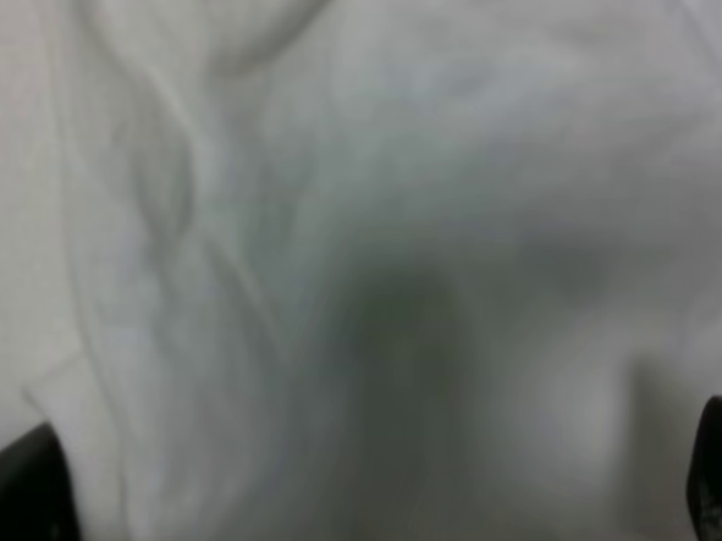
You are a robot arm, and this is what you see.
[request] Could you estimate how far the surface at <26, 37> is from the camera (metres)?
[reply] Around 0.108 m.
[request] Checking: how far is the surface at <58, 537> from my camera right now (metres)?
[reply] Its depth is about 0.110 m.
[request] i need the depth for the surface at <60, 285>
Answer in metres.
[reply] Looks like 0.116 m.
[request] Compute the depth of the surface at <50, 428> in camera coordinates. Answer in metres.
[reply] Close to 0.114 m.
[request] So how far away from us is the surface at <60, 252> in this picture (metres)?
[reply] Roughly 0.115 m.
[request] Depth of the surface at <27, 70> from the viewer (metres)?
[reply] 0.109 m, roughly.
[request] How far off is the surface at <50, 428> from the surface at <26, 37> (metres)?
[reply] I get 0.058 m.
[request] How much is the distance from the surface at <60, 252> to the surface at <14, 131> (metres)?
[reply] It's about 0.019 m.
